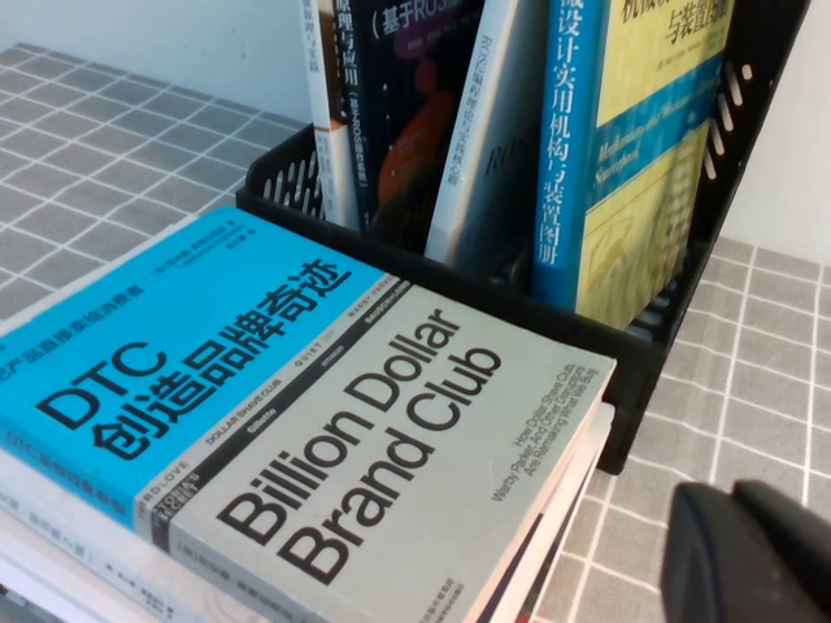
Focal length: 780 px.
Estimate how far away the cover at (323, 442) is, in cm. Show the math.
Actual size ≈ 23.6 cm
Edges: (28, 323), (529, 525)
Size in pixels = √((529 - 28)² + (525 - 323)²) = 540 px
Distance = focal length × actual size / size in pixels = 780 × 23.6 / 540 = 34.1 cm
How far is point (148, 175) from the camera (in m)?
0.620
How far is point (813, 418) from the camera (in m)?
0.484
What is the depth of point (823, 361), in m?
0.526
